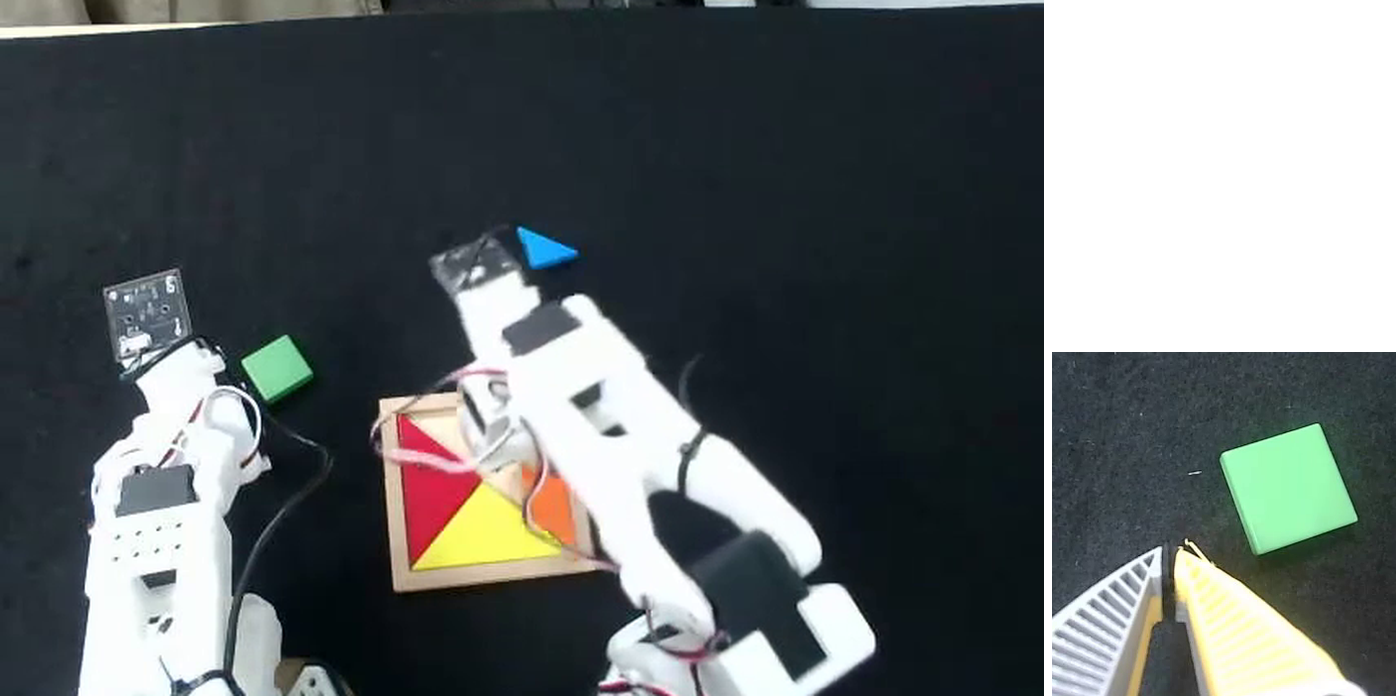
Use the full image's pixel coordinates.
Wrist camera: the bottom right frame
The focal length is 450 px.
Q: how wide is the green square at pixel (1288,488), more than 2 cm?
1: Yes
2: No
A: 1
